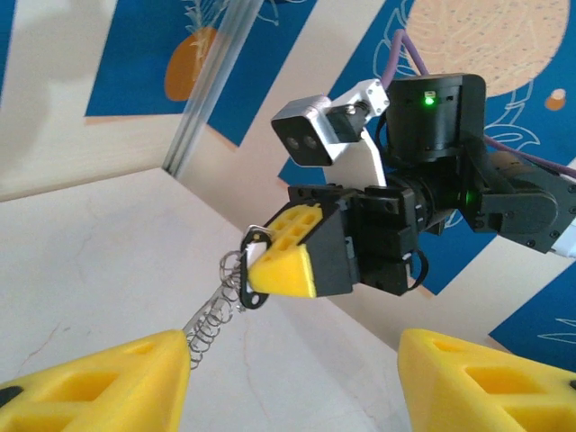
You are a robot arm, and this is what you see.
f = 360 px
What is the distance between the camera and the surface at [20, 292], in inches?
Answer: 16.6 in
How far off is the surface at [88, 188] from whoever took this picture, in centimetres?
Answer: 62.8 cm
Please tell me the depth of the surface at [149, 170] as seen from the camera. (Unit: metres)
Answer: 0.777 m
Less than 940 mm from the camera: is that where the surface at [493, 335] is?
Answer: Yes
